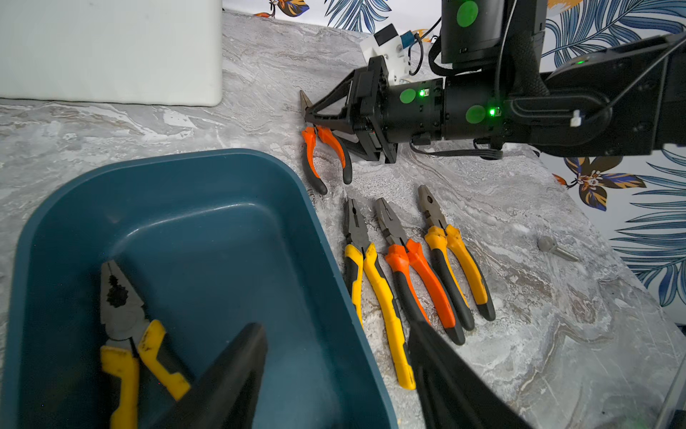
Does reaching the yellow pliers at (137, 335) mean moving the hand left or right? Tell me briefly. Answer: Left, I think.
What is the projected distance from the fingertips to the yellow pliers at (137, 335) along the approach direction? Answer in a sentence. Answer: It's 4.2 centimeters.
